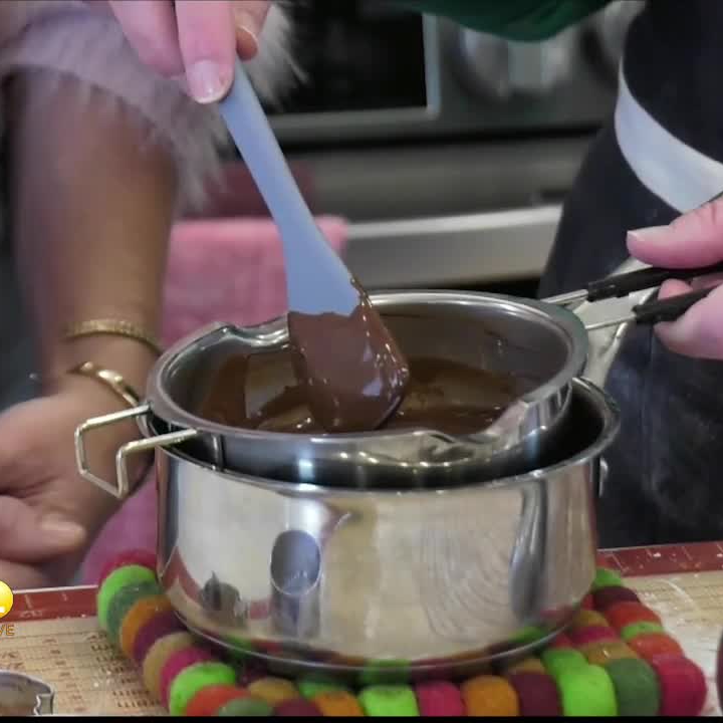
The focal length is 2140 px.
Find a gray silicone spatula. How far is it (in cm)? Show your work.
Position in the image: (318, 291)
Edges: (236, 67), (375, 427)
Size in pixels = √((375 − 236)² + (427 − 67)²) = 386 px
Real size ≈ 15.7 cm
Distance = focal length × real size / size in pixels = 2140 × 15.7 / 386 = 87.0 cm
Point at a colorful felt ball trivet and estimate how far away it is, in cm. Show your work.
Position in the image: (532, 685)
Edges: (106, 633), (702, 680)
Size in pixels = √((702 − 106)² + (680 − 633)²) = 598 px
Real size ≈ 22.2 cm
Distance = focal length × real size / size in pixels = 2140 × 22.2 / 598 = 79.4 cm
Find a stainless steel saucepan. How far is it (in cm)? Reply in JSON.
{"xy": [436, 336], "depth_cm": 90.6}
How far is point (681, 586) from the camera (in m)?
0.88
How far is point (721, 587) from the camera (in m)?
0.88
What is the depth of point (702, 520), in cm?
106.4
